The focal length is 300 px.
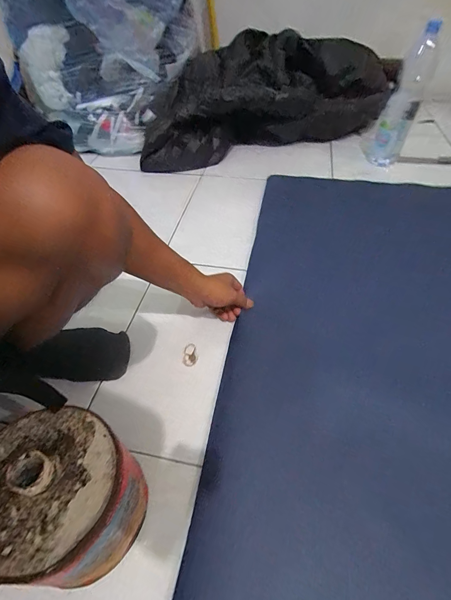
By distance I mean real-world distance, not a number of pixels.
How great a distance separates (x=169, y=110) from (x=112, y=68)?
193 millimetres

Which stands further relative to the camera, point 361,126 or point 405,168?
point 361,126

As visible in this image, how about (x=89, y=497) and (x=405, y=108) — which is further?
(x=405, y=108)

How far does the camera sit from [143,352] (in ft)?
1.806

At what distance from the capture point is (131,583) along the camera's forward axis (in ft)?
1.146

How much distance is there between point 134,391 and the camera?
50.0 centimetres

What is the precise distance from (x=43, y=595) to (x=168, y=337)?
0.365m

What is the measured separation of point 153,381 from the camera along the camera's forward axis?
51.4 centimetres

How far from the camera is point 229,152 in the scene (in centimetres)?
105.8

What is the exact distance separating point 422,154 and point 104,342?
1187 millimetres

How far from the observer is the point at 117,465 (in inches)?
11.87

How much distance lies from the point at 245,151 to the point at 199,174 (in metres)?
0.220

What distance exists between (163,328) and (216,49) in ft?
3.688

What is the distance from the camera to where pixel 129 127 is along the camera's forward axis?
0.976 m

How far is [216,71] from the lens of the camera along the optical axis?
1.007 meters

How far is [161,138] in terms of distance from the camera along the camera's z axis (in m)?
0.998

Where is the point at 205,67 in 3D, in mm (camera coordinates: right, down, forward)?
(-70, -787, 1010)

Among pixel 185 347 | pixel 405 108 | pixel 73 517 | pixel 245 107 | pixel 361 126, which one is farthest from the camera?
pixel 361 126

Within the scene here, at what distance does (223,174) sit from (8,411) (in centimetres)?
85.8

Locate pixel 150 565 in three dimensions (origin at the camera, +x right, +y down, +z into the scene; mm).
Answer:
(-91, 319, 359)

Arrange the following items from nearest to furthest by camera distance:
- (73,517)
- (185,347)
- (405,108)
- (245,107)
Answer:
(73,517) → (185,347) → (405,108) → (245,107)

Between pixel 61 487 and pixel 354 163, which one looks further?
pixel 354 163

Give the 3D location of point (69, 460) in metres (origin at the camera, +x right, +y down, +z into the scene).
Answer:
(-0.155, 0.160, 0.296)
